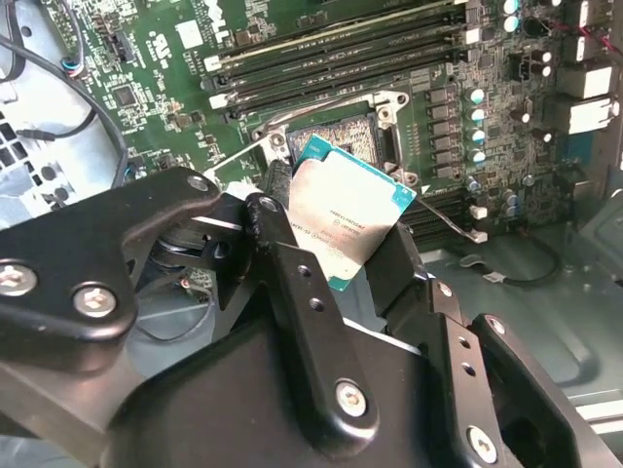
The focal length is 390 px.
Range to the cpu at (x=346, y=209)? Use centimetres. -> ~13.9cm.
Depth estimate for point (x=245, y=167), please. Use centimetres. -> ~26.7cm.
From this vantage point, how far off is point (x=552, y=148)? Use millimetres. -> ~264mm.
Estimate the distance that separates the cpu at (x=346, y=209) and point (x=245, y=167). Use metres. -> ~0.145m.
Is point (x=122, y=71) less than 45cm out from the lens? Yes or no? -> Yes.
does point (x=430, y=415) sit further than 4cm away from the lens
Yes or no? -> Yes.
